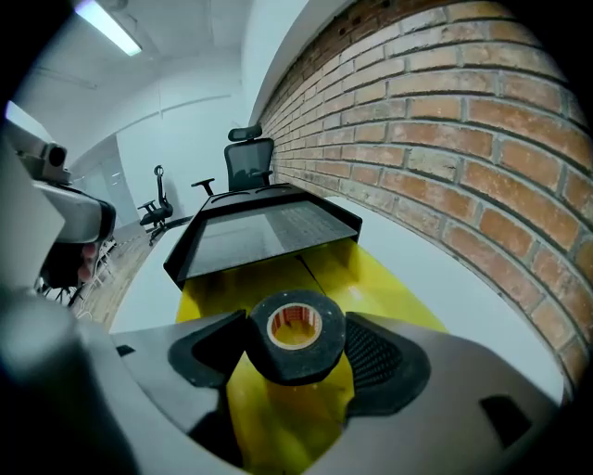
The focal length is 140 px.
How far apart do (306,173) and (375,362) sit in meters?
0.800

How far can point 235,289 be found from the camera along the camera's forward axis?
0.527ft

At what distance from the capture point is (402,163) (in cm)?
25.3

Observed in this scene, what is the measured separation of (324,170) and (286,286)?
0.546m

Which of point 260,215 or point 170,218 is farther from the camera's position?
point 170,218

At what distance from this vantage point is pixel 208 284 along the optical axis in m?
0.161

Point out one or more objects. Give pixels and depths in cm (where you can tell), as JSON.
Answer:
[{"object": "yellow folder", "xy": [372, 287], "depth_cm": 14.2}, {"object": "brick wall", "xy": [446, 130]}, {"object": "box", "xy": [259, 227], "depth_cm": 17.7}]

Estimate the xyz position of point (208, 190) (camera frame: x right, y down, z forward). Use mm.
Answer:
(-772, -443, 1068)

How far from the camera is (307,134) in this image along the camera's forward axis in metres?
0.601

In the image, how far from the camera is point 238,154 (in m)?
1.148

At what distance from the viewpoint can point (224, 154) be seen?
115.7 cm

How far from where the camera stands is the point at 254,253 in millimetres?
131

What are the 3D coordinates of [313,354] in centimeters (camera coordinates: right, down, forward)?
(1.1, 7.7, 8.0)

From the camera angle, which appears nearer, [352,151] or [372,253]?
[372,253]

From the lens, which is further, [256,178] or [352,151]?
[256,178]

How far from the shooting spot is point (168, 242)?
280 millimetres

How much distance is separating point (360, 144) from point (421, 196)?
0.233 meters

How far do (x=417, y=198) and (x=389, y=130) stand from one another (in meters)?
0.177
